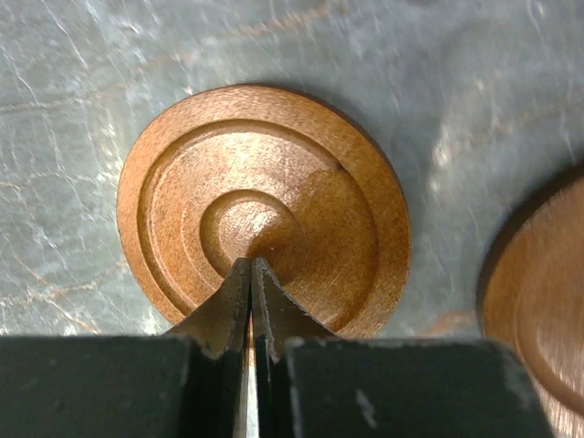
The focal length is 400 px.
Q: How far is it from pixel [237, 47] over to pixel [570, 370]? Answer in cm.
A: 15.0 cm
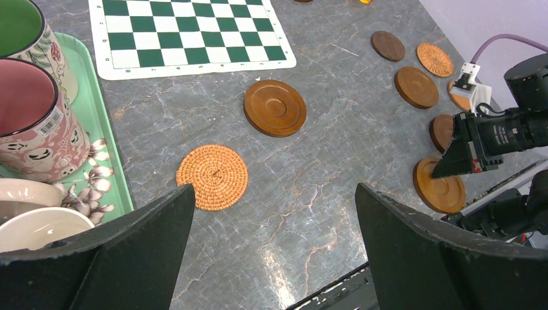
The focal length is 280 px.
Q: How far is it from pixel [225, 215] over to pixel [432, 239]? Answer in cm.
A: 33.2 cm
